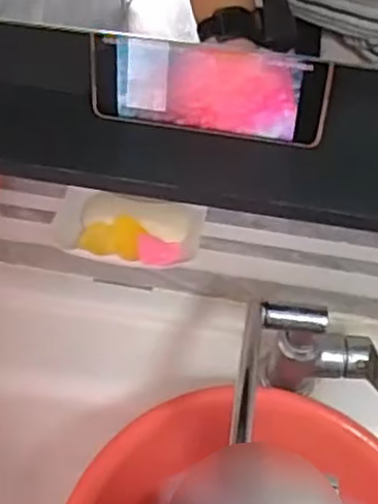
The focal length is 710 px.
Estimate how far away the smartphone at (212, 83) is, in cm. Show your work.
Edges: (89, 73), (328, 104)
True size across the view ≈ 17.1 cm
Apparent size = sqrt((328 - 89)^2 + (104 - 73)^2) = 241 px
Distance = focal length * true size / apparent size = 710 * 17.1 / 241 = 50.4 cm
